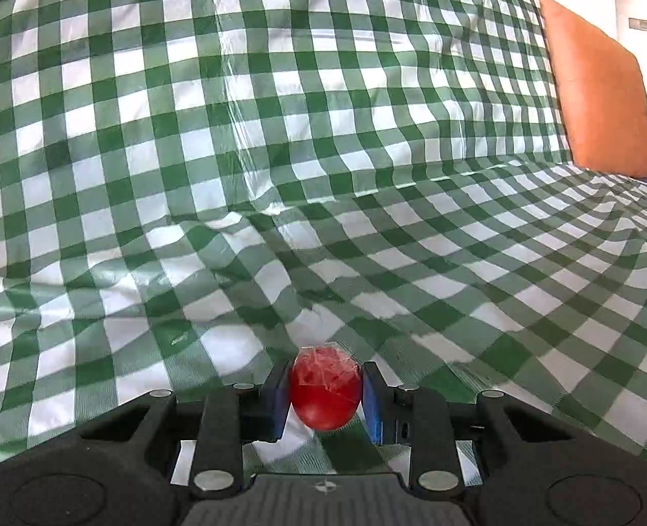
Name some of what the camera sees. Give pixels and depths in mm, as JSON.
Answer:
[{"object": "orange cushion", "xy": [596, 91], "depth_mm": 608}, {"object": "cloth", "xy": [229, 142], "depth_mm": 390}]

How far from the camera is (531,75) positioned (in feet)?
1.98

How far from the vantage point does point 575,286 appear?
0.904ft

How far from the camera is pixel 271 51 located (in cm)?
39.7

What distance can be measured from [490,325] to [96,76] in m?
0.43

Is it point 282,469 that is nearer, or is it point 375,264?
point 282,469

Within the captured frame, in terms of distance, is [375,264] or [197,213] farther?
[197,213]

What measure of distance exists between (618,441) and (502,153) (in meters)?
0.53

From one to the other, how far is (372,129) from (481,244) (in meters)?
0.21

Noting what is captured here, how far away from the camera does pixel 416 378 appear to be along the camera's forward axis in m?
0.19

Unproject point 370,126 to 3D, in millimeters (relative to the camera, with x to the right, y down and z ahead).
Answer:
(58, -171, 455)

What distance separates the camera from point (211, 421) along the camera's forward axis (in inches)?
3.00

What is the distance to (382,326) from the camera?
222mm

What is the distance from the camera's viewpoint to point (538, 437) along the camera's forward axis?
0.07 m

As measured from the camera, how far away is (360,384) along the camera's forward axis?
0.12 metres

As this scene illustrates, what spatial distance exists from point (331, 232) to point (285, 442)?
21.6cm

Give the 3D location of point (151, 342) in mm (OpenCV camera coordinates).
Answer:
(-109, 49, 220)
